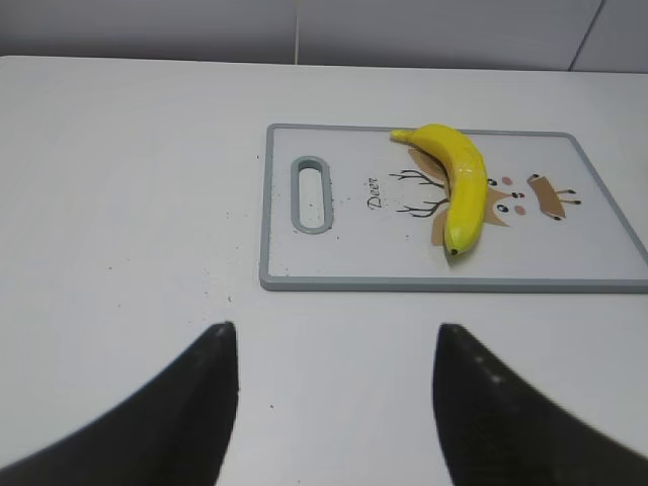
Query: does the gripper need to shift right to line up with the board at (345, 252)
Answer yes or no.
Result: yes
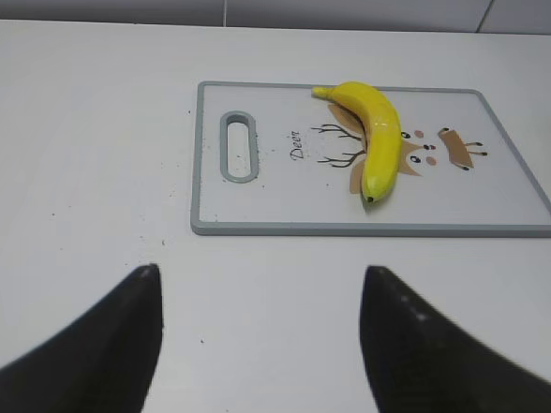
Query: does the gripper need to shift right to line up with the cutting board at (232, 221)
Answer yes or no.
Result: no
